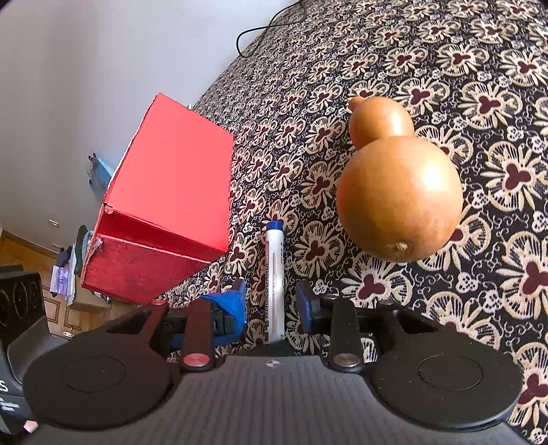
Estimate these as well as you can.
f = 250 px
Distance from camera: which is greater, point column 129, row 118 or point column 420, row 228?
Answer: point column 129, row 118
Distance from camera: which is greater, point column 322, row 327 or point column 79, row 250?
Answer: point column 79, row 250
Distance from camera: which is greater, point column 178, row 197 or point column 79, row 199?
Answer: point column 79, row 199
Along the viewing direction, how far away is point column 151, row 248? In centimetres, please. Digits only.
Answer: 24.2
